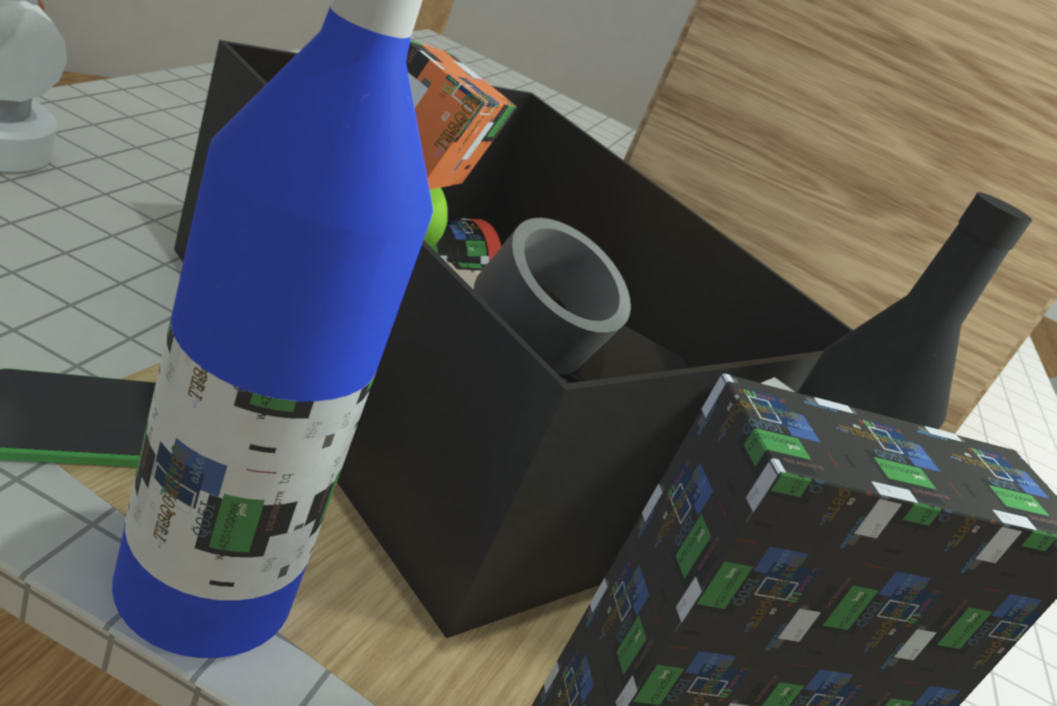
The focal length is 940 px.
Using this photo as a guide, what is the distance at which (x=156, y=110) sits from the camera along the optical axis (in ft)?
3.079

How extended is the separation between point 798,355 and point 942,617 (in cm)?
20.9

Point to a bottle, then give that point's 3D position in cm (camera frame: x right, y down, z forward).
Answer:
(275, 336), at (-9.5, -0.6, 35.2)

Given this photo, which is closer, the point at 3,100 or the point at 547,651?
the point at 547,651

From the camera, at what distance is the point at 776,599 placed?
0.366m

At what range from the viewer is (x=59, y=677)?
118.6 centimetres

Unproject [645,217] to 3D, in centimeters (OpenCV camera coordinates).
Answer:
(9.5, -11.1, 76.5)

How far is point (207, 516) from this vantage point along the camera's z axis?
39.6cm

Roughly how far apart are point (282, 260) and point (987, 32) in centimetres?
72.5

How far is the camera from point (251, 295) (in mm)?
345

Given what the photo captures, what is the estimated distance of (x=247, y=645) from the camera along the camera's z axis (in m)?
0.449

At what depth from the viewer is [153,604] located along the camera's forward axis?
1.397 feet

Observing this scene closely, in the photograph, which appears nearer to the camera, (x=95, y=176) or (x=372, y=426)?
(x=372, y=426)

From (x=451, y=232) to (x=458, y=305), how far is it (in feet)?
1.043

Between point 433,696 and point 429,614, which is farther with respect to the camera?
point 429,614

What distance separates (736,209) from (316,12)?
8.240ft

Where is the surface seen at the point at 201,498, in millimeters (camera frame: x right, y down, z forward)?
(-137, 61, 392)

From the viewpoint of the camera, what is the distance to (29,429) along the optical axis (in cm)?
50.8
